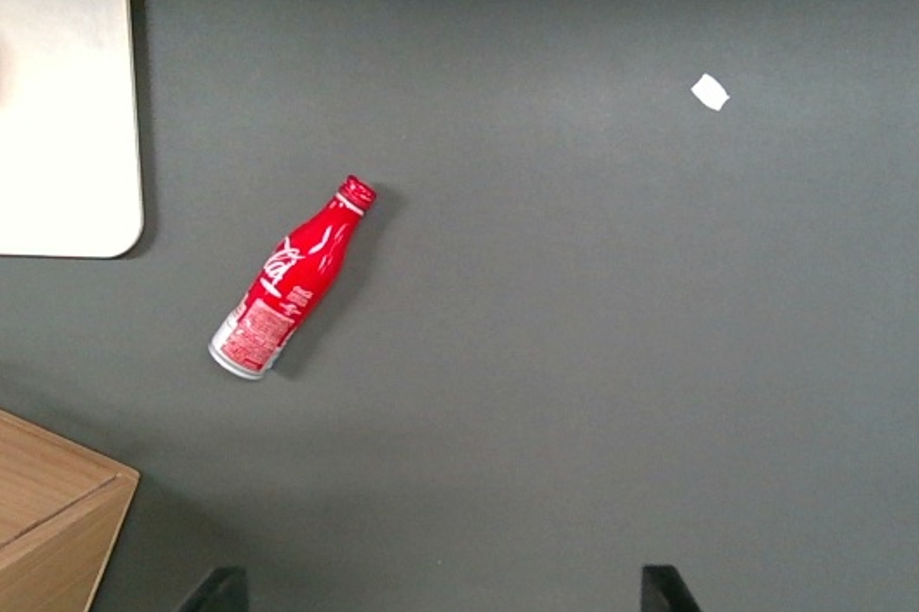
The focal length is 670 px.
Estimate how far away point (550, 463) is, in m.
0.603
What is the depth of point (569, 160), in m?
0.560
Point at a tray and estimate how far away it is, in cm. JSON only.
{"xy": [39, 141], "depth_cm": 56.0}
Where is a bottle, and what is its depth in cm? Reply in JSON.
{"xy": [290, 279], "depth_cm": 52.8}
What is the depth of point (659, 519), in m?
0.610
